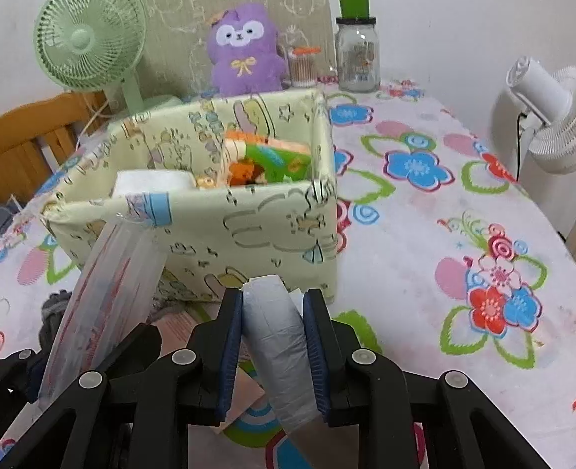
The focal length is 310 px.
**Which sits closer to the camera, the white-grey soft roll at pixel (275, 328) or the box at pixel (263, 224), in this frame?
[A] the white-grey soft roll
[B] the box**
[A] the white-grey soft roll

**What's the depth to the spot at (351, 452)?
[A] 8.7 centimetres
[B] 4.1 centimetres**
[A] 8.7 centimetres

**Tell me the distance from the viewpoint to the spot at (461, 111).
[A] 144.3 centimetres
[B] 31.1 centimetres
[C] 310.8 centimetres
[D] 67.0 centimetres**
[D] 67.0 centimetres

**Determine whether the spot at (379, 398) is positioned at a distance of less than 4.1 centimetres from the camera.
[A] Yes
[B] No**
[B] No

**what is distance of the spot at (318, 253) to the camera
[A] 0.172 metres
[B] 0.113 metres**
[A] 0.172 metres

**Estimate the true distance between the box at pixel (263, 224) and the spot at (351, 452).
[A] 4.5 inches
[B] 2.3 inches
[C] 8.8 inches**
[A] 4.5 inches

